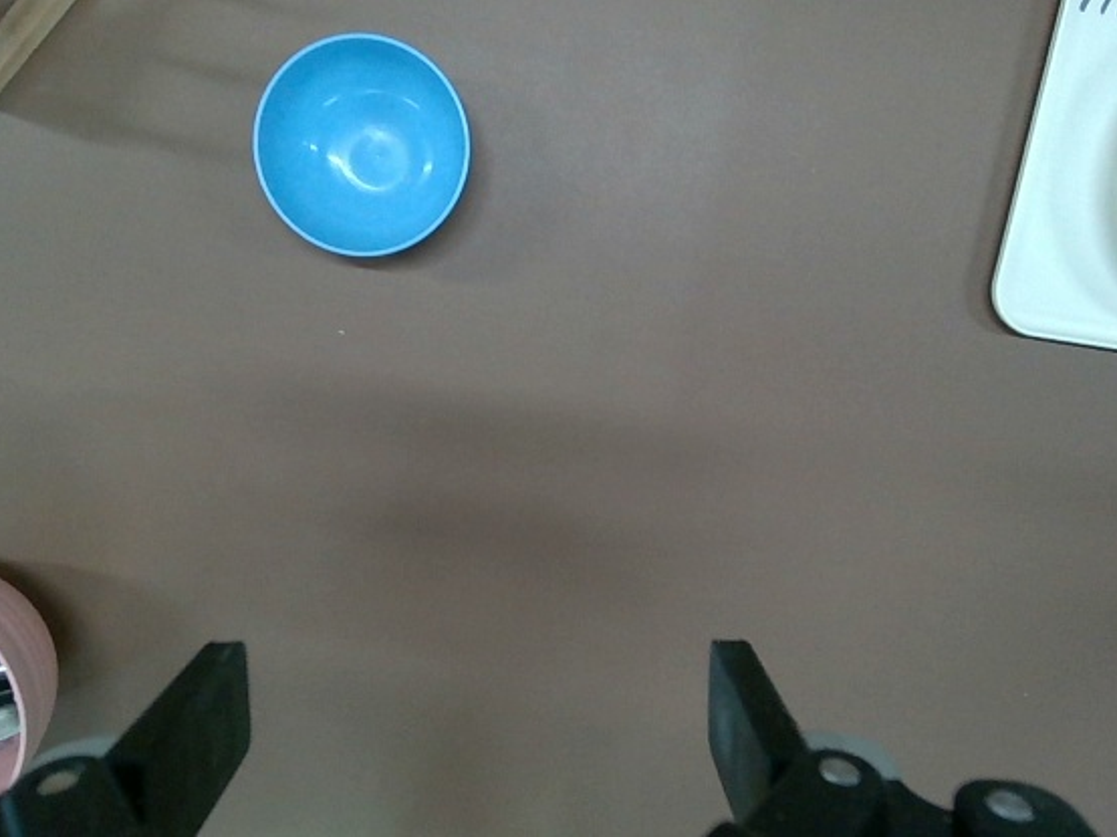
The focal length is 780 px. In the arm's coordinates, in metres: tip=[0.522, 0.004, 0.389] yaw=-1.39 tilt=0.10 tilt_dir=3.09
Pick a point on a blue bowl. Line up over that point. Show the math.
Blue bowl: at (359, 142)
Spot straight below the gripper: (529, 347)
Gap right in the picture ≈ -0.109 m
Gap up in the picture ≈ 0.141 m
Picture right, in the arm's axes = (cos(yaw), sin(yaw)) = (cos(-1.39), sin(-1.39)) = (0.180, -0.984)
Picture up, in the arm's axes = (-sin(yaw), cos(yaw)) = (0.984, 0.180)
Move = gap right · picture right + gap up · picture up = -0.109 · (0.180, -0.984) + 0.141 · (0.984, 0.180) = (0.119, 0.133) m
Target = tip + move = (0.522, 0.004) + (0.119, 0.133) = (0.641, 0.137) m
Distance to move = √(0.119² + 0.133²) = 0.178 m
Already lined up (within 0.02 m)? 0.178 ≥ 0.02, so no
